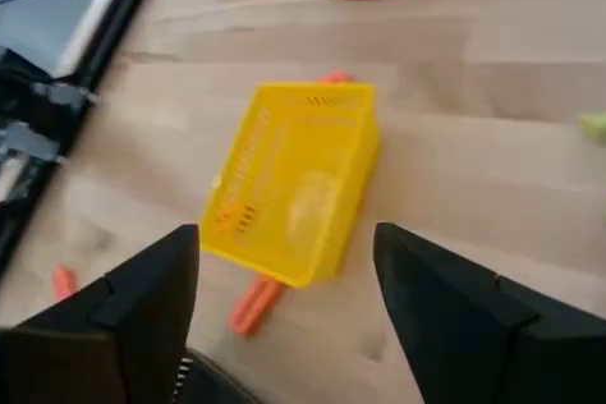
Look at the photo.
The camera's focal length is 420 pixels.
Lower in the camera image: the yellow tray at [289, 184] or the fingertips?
The fingertips.
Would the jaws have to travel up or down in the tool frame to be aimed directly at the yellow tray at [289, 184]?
Down.
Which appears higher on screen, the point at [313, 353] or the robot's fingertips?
The robot's fingertips.
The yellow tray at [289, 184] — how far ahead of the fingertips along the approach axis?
25.3 centimeters.
